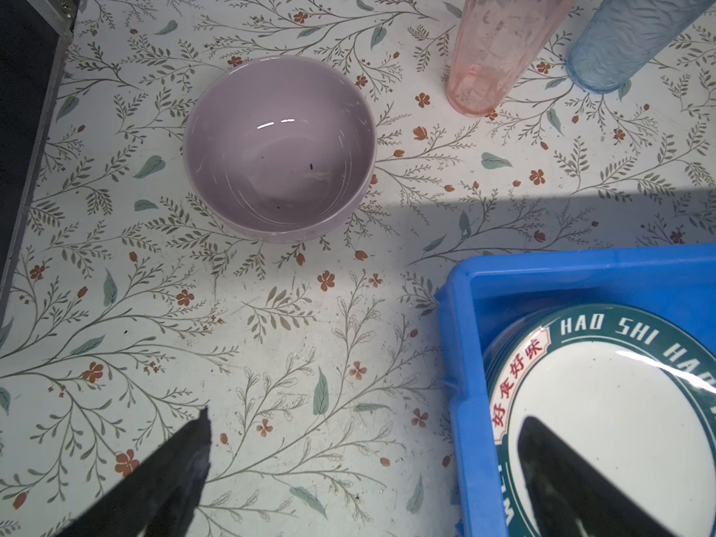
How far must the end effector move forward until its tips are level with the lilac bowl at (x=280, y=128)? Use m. 0.289 m
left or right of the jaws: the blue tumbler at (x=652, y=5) right
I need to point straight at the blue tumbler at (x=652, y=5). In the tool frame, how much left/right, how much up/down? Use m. right 0.248 m and up 0.145 m
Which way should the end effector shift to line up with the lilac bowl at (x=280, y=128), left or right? left
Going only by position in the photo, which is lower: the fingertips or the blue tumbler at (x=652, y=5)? the fingertips
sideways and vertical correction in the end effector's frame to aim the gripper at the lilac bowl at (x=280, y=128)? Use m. left 0.079 m and up 0.051 m
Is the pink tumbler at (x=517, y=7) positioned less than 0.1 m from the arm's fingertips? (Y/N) N
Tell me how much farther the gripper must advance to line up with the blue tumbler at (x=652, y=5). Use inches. 10.2 in
